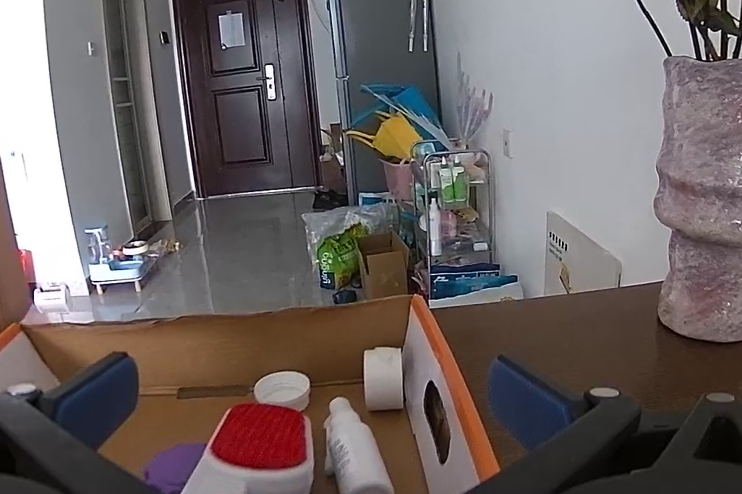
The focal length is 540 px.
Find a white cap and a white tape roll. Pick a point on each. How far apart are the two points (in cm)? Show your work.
White cap: pixel (283, 391), depth ≈ 38.0 cm
White tape roll: pixel (384, 378), depth ≈ 34.7 cm
Difference in the image plane ≈ 7.2 cm
Depth difference = 38.0 - 34.7 = 3.3 cm
Total distance = √(difference in the image plane² + depth difference²) = √(7.2² + 3.3²) = 7.9 cm
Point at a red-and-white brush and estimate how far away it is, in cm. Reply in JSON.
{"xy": [259, 447], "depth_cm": 25.1}
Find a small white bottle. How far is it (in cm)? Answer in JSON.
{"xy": [357, 454], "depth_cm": 28.5}
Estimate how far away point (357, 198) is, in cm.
306.5
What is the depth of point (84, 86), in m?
2.867
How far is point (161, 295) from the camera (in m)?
2.781
